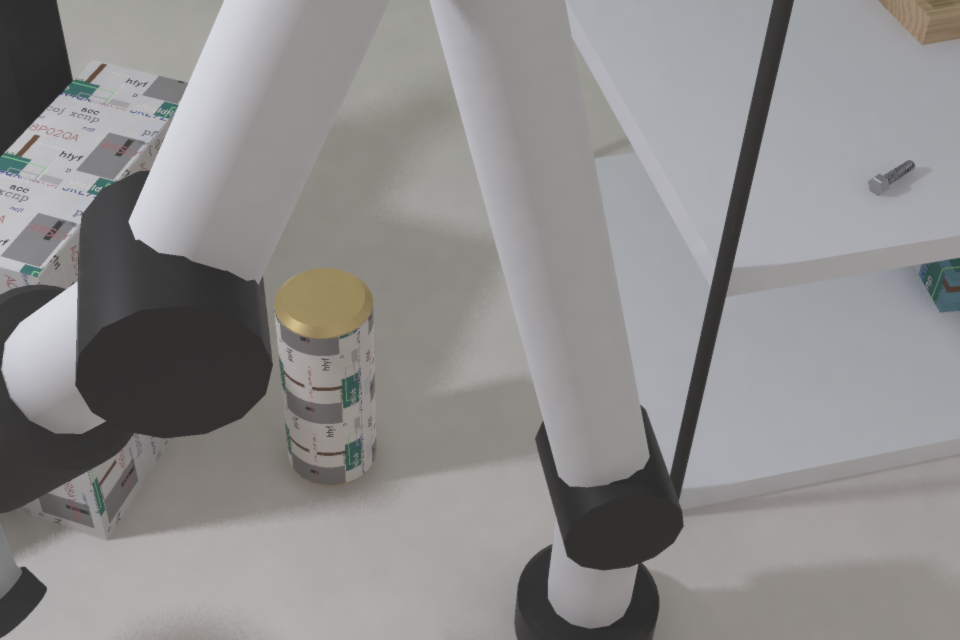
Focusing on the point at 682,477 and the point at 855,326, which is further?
the point at 855,326

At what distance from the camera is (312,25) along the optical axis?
39.3cm

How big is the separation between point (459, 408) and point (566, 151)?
397 millimetres

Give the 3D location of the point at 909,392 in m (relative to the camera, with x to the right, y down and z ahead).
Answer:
(0.270, 0.046, 0.868)

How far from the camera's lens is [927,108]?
78.2 centimetres

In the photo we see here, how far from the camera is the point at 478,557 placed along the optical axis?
0.787 metres

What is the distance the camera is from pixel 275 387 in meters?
0.873

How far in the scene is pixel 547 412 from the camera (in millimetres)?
604

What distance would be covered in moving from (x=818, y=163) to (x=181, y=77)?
563 mm

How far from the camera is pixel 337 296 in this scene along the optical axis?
2.432 ft

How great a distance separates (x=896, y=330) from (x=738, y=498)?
176 mm

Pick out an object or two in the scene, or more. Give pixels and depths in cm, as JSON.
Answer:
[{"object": "bolt", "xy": [890, 177], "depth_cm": 72.6}]

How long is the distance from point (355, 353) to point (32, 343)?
0.997ft

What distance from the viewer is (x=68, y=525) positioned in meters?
0.788

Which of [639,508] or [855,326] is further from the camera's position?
[855,326]

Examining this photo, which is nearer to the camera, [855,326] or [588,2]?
[588,2]

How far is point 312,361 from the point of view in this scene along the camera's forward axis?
29.08 inches

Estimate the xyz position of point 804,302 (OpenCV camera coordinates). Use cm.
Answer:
(21.7, -1.2, 92.2)
